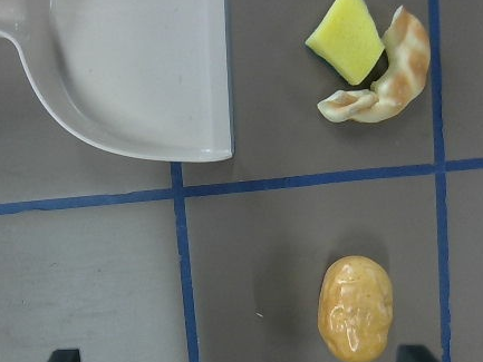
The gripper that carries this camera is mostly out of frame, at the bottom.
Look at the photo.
How far do the fingertips need to slide left or right to match up with the yellow sponge, in mm? Roughly 102 mm right for the yellow sponge.
Tell me how much farther the gripper must advance to line up with the yellow sponge. Answer in mm. That'd be 308 mm.
I'd like to know the vertical offset, gripper frame, from my fingers' line to the yellow sponge. Answer in mm. 132 mm up in the wrist view.
